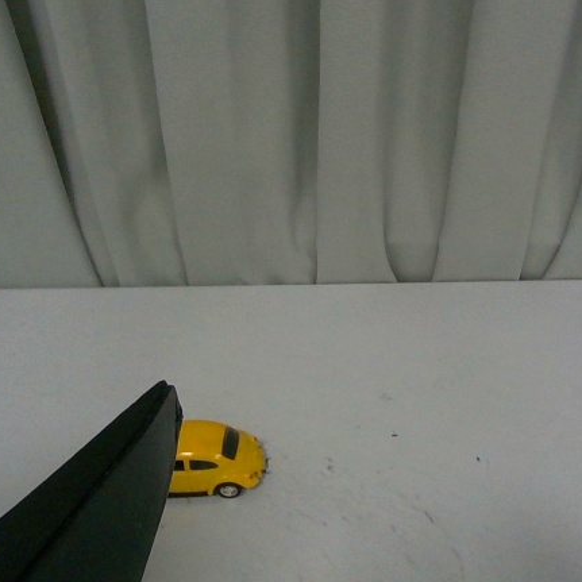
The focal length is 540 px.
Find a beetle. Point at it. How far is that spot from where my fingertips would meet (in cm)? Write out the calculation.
Where the fingertips would meet: pixel (370, 385), depth ≈ 10.0 cm
Beetle: pixel (218, 458), depth ≈ 35.2 cm
Forward = object depth - fingertip depth = 35.2 - 10.0 = 25.2 cm
Right of the fingertips ≈ -8.0 cm
Down from the fingertips ≈ 10.5 cm
Distance = √(forward² + right² + down²) = √(25.2² + (-8.0)² + 10.5²) = 28.4 cm
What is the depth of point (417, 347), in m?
0.51
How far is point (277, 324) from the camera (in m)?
0.55
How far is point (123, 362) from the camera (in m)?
0.50
